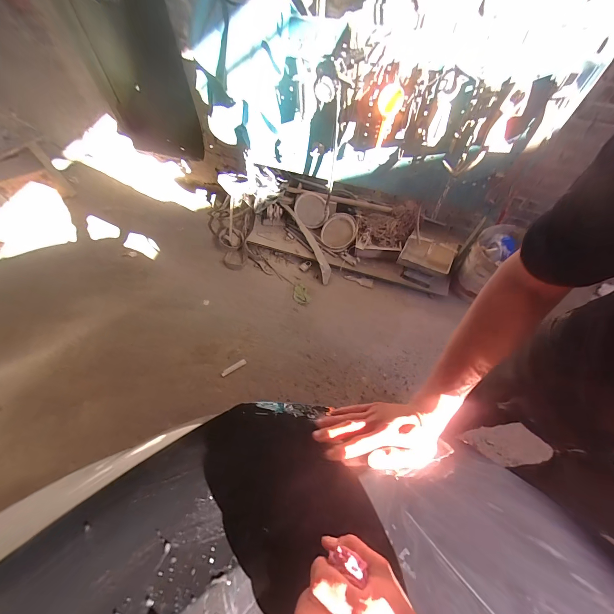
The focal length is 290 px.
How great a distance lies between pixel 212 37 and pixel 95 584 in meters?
1.436

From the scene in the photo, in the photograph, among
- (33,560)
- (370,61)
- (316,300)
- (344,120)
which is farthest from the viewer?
(316,300)

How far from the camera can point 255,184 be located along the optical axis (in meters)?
1.635

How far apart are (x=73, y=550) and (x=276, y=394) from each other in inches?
42.15

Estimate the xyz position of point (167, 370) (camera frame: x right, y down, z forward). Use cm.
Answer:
(-70.5, 31.9, 145.9)

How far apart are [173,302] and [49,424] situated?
0.785 meters

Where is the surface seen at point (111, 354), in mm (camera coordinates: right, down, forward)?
(-1017, 249, 1499)

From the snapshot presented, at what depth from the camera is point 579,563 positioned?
363mm

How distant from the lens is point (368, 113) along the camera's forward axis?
44.04 inches

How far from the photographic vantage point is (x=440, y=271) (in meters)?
1.568

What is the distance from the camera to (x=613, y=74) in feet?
3.436

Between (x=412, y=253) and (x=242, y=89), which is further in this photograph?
(x=412, y=253)

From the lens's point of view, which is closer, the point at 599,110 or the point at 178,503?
the point at 178,503

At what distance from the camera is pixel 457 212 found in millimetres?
1760

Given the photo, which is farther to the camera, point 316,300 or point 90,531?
point 316,300

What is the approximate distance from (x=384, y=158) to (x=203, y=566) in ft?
4.530

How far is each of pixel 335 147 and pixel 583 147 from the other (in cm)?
119.9

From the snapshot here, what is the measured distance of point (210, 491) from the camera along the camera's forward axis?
37.8cm

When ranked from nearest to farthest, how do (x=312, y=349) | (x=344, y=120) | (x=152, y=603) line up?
(x=152, y=603)
(x=344, y=120)
(x=312, y=349)

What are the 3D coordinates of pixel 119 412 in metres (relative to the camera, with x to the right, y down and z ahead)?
(-0.868, 0.490, 1.332)

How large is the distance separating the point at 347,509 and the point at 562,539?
0.288m

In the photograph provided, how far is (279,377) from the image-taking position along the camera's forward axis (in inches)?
56.49

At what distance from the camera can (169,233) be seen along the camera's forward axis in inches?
76.02
